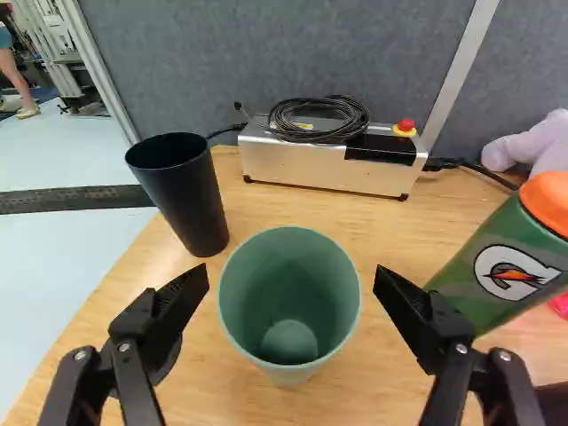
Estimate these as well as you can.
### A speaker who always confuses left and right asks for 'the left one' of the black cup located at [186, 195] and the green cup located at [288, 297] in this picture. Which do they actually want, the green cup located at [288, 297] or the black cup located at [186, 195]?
the green cup

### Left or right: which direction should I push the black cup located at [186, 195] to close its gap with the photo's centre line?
right

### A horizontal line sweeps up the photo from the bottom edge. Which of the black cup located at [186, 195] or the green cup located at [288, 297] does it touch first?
the green cup

